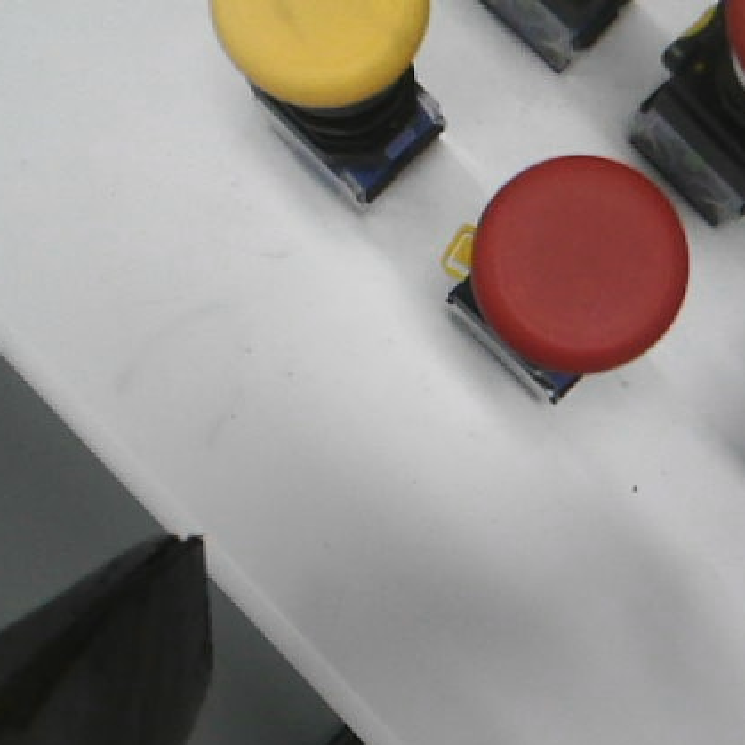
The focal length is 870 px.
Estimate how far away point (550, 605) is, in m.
0.22
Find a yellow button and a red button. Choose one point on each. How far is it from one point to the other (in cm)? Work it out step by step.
Yellow button: pixel (319, 54), depth: about 15.1 cm
Red button: pixel (580, 267), depth: about 15.3 cm
Offset in the image plane: about 5.8 cm
Depth offset = 15.3 - 15.1 = 0.2 cm
Total distance = sqrt(offset in the image plane^2 + depth offset^2) = sqrt(5.8^2 + 0.2^2) = 5.8 cm
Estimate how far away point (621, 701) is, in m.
0.22
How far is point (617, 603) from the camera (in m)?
0.22
